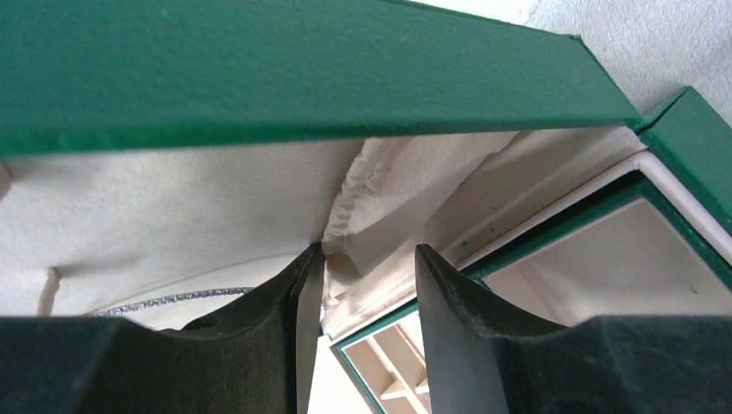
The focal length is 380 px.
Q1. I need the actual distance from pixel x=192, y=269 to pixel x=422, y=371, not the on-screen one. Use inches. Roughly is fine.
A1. 6

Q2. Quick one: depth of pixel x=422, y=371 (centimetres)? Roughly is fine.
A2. 22

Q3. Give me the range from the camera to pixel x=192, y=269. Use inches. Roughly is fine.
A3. 4

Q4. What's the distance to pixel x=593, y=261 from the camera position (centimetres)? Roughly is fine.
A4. 12

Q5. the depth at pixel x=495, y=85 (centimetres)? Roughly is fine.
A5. 7

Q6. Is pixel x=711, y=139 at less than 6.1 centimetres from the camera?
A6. nope

